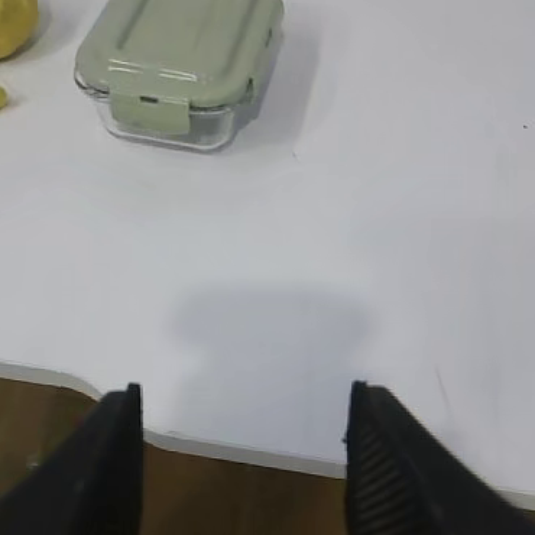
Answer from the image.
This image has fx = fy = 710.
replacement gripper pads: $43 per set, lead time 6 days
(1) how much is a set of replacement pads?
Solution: $43 per set
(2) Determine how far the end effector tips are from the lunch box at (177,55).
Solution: 30.8 cm
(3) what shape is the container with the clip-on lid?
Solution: Rectangular with rounded corners
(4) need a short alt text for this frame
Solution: A lidded food container sits on a white table, seen past two dark gripper fingers.
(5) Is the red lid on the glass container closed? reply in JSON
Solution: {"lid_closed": true, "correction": "the lid is pale green, not red"}
